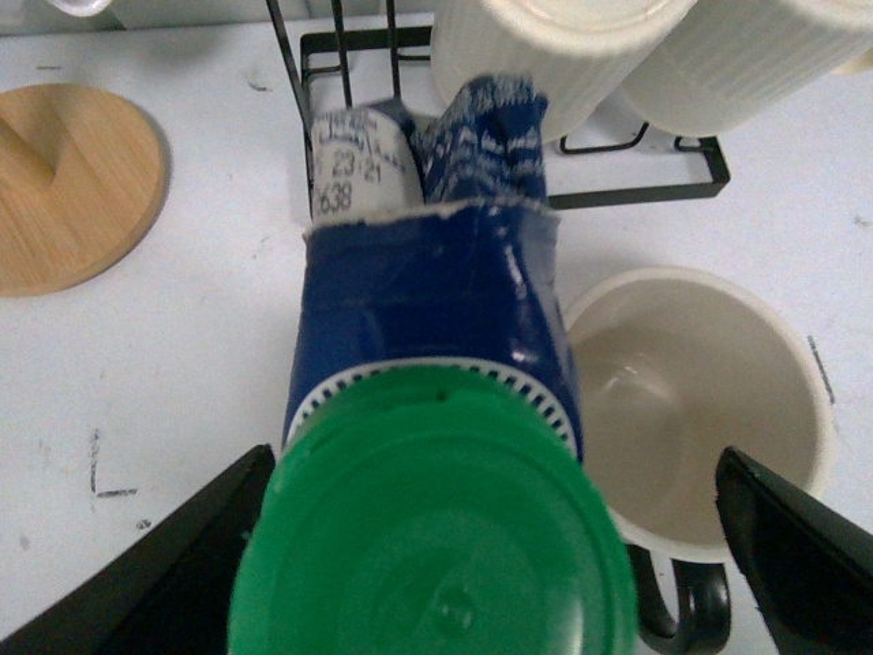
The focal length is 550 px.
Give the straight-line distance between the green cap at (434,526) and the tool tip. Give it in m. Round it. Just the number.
0.05
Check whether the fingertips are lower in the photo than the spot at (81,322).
yes
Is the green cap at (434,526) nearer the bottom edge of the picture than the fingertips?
yes
